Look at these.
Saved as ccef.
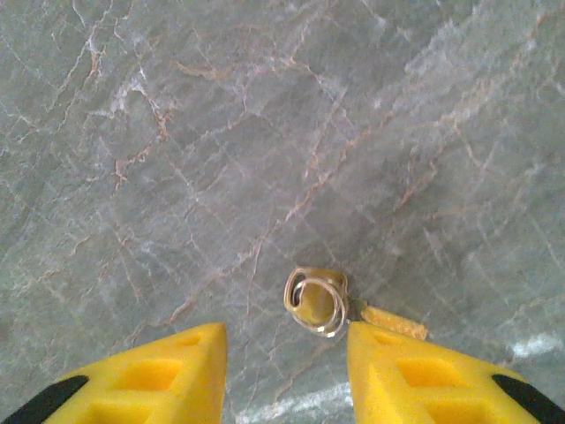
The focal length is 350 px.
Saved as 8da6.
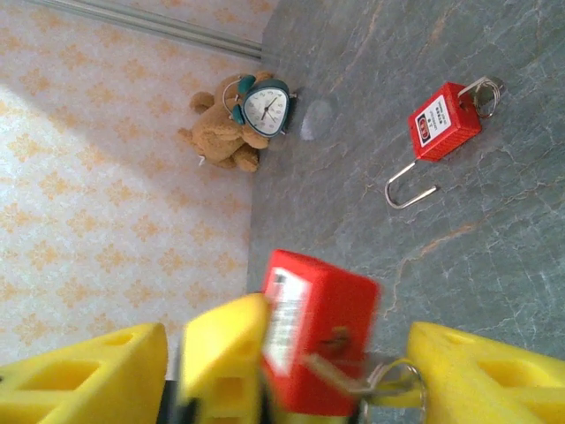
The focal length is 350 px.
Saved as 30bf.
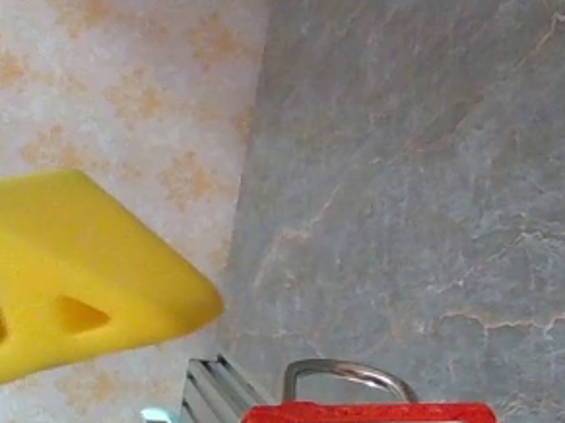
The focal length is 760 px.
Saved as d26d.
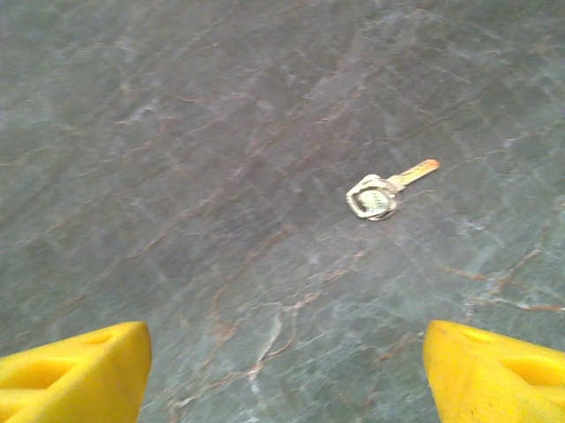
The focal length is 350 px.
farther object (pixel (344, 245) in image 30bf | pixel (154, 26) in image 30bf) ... pixel (154, 26) in image 30bf
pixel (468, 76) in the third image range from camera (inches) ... 14.3
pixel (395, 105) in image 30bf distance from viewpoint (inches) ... 17.2
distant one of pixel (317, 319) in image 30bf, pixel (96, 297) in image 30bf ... pixel (317, 319) in image 30bf
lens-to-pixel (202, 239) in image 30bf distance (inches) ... 31.3
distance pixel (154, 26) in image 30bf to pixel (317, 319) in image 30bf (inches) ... 15.3
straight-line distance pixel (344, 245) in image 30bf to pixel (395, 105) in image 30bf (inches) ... 3.7
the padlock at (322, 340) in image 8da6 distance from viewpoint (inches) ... 3.5
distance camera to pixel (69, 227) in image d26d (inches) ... 9.1
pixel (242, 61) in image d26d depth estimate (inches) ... 9.5
